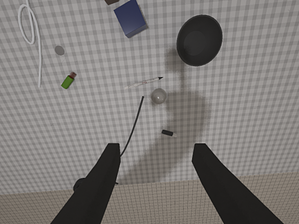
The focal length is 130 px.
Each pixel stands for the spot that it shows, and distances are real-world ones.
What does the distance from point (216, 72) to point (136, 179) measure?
467 mm

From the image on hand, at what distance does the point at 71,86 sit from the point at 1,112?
0.795 ft

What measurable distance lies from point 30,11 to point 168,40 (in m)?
0.327

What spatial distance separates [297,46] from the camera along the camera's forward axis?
0.348 meters

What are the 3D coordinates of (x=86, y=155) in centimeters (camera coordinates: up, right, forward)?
(-15.5, -22.5, 47.0)

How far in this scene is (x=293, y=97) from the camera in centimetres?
40.2

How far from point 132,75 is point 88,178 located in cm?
32.4

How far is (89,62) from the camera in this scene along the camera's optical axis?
0.353m

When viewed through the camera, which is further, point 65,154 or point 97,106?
point 65,154

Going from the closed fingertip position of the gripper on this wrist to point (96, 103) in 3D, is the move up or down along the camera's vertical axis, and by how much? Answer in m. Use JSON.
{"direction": "up", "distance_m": 0.061}

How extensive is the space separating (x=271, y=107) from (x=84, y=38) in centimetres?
57.6

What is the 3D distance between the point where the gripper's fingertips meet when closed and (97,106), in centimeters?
33.5

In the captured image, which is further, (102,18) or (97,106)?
(97,106)

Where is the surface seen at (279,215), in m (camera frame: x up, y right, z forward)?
(-1.275, 1.609, 1.631)

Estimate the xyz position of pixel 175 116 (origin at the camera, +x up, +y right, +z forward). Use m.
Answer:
(-0.013, 0.083, 0.418)

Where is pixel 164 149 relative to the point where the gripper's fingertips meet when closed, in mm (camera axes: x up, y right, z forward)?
(-97, 46, 353)

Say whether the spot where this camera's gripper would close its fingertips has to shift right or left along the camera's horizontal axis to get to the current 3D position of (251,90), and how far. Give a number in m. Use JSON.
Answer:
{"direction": "right", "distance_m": 0.296}

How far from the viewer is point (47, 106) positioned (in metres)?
0.399

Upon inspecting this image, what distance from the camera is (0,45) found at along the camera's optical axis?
0.334 metres

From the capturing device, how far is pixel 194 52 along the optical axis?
34.5 centimetres

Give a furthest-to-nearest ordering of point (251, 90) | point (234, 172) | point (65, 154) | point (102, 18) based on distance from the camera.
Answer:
point (234, 172)
point (65, 154)
point (251, 90)
point (102, 18)

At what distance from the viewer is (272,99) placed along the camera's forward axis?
404mm

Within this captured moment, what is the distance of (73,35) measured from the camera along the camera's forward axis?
1.078 feet

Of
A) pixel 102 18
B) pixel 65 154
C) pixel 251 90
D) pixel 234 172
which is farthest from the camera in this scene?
pixel 234 172

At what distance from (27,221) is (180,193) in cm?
184.6

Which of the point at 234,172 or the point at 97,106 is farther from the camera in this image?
the point at 234,172

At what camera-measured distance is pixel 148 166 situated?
494 mm
